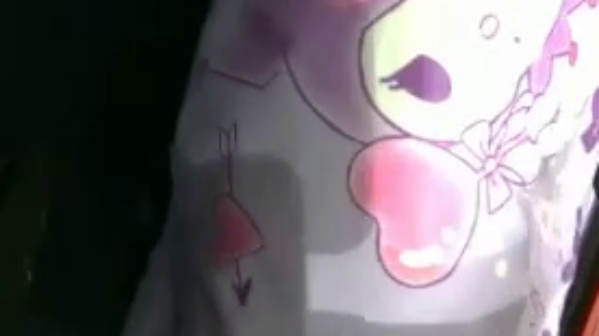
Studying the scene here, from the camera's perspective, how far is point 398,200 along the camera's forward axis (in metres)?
0.120

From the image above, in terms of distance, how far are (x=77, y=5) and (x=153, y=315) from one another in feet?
0.455

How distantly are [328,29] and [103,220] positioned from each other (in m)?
0.145

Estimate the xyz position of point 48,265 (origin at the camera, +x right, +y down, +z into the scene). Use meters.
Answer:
(-0.087, 0.034, 0.241)

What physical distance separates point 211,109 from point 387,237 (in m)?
0.043

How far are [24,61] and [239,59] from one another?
0.141m

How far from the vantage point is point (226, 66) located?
0.136 metres

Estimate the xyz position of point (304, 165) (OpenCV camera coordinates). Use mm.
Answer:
(1, 0, 125)

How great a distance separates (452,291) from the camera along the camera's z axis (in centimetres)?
12.0

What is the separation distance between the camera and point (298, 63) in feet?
0.415

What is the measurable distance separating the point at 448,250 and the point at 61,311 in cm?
16.6

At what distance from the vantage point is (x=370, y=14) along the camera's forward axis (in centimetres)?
12.2

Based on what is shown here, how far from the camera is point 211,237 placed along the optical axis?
132 millimetres

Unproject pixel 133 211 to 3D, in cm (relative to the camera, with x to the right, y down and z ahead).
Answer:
(-5.7, 1.5, 24.2)

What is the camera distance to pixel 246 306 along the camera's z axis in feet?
0.411

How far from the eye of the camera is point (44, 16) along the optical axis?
0.806ft

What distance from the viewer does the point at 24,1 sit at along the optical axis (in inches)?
9.69
